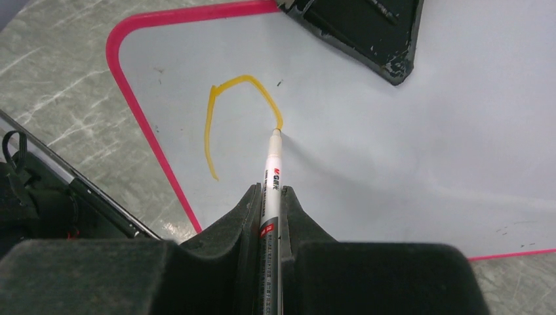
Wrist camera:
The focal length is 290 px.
If I'm looking through this camera, how far away is the slim white marker located at 273,164 (cm)? Roughly is fine. Return JSON.
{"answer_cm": 15}

If I'm looking through this camera, how far away is pixel 484,176 (cm)? Roughly is fine. Return JSON.
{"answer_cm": 23}

If I'm looking through this camera, how far away is pixel 124,64 (cm)? Roughly is fine. Return JSON.
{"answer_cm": 13}

If I'm looking through this camera, how far away is pixel 225,119 (cm)? Roughly is fine. Return JSON.
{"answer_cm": 16}

